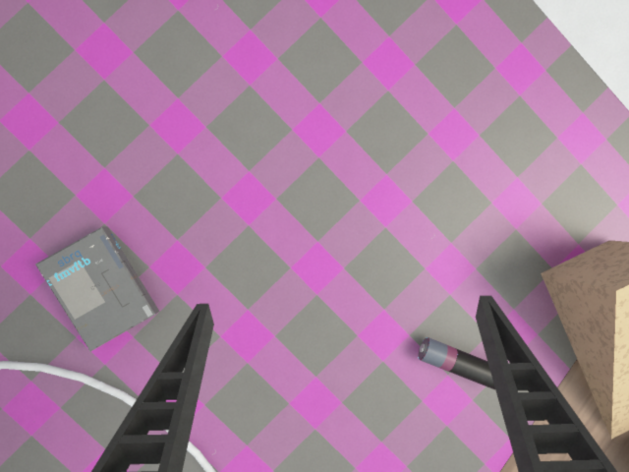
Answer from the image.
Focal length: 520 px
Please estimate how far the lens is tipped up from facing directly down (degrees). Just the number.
4
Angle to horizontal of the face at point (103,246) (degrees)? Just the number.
1
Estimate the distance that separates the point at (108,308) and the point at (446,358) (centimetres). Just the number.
19.1
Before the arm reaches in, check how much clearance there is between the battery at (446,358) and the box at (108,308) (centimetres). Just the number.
15.2
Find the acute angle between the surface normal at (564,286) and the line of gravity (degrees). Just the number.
90
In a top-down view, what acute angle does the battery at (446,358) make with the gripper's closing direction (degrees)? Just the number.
24
